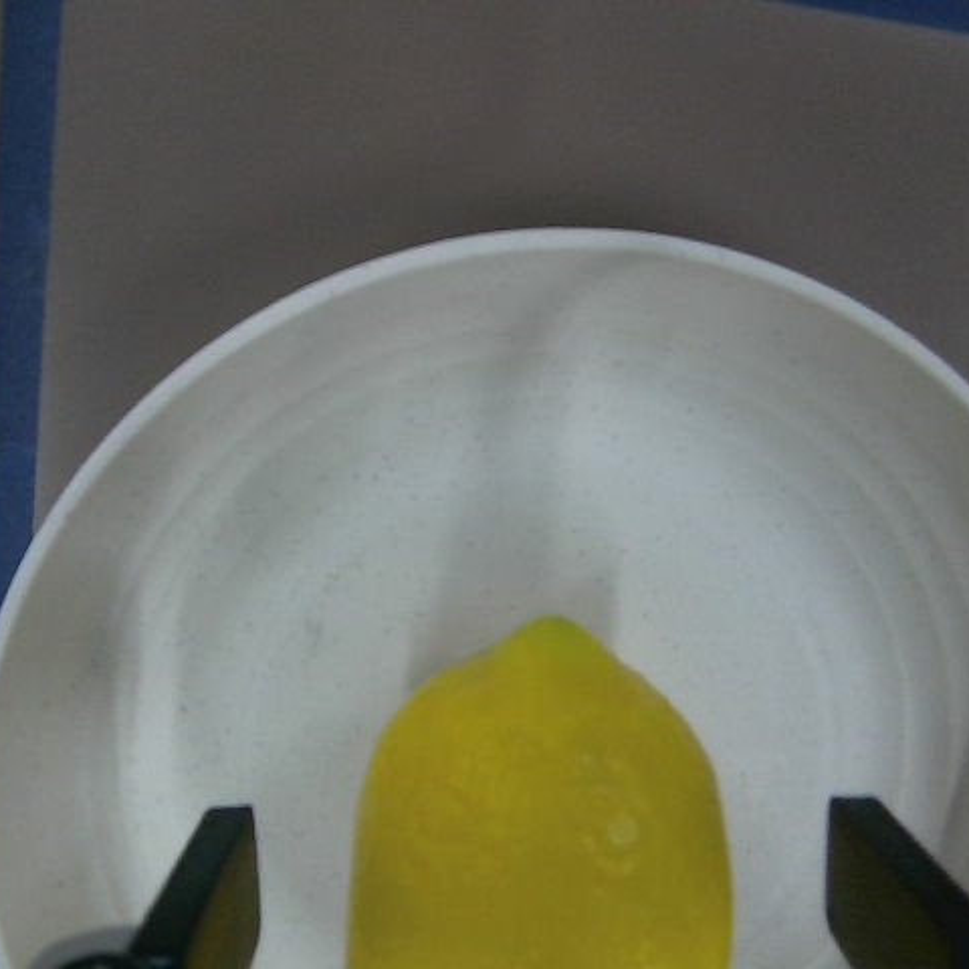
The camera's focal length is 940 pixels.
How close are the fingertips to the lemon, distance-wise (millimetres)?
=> around 37 mm
